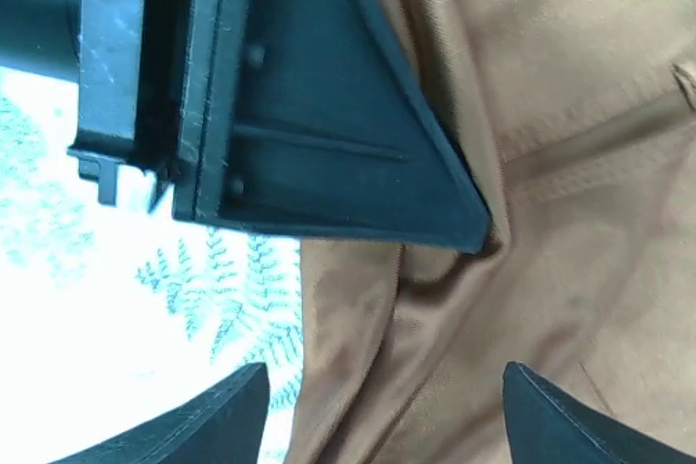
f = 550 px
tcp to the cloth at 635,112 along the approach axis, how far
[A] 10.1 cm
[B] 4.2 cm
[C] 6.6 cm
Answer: C
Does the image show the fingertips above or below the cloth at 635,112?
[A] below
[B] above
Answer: A
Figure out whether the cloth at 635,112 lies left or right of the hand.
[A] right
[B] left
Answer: A
